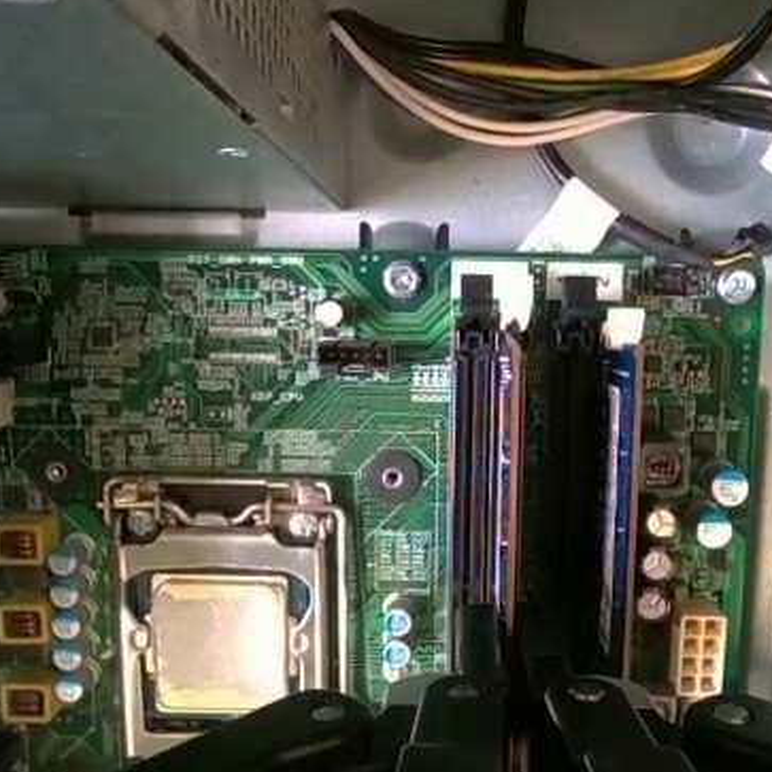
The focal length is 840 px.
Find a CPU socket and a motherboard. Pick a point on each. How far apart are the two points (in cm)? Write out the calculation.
CPU socket: at (232, 590), depth: about 18.5 cm
Motherboard: at (98, 502), depth: about 18.6 cm
Offset across the image: about 3.6 cm
Depth offset = 18.6 - 18.5 = 0.1 cm
Straight-line distance = sqrt(offset across the image^2 + depth offset^2) = sqrt(3.6^2 + 0.1^2) = 3.6 cm
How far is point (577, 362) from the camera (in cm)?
16.3
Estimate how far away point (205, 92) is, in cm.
8.1
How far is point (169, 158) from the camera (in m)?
0.119
